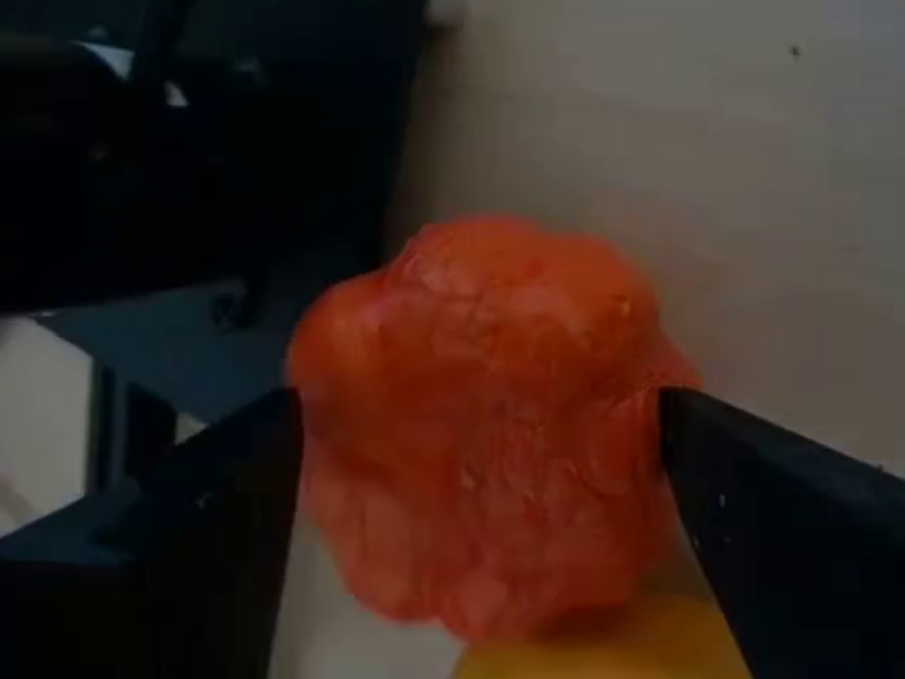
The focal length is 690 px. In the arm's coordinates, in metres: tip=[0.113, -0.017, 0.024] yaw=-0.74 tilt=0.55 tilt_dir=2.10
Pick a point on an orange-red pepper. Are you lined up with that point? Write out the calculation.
Orange-red pepper: at (473, 445)
Spot straight below the gripper: (490, 425)
Gap right in the picture ≈ -0.003 m
Gap up in the picture ≈ -0.004 m
Picture right, in the arm's axes = (cos(yaw), sin(yaw)) = (cos(-0.74), sin(-0.74)) = (0.738, -0.674)
Picture up, in the arm's axes = (-sin(yaw), cos(yaw)) = (0.674, 0.738)
Move = gap right × picture right + gap up × picture up = -0.003 × (0.738, -0.674) + (-0.004) × (0.674, 0.738) = (-0.005, -0.001) m
Goal = tip + move = (0.113, -0.017) + (-0.005, -0.001) = (0.108, -0.018) m
Distance to move = √((-0.005)² + (-0.001)²) = 0.005 m
Lined up (within 0.02 m)? 0.005 < 0.02, so yes
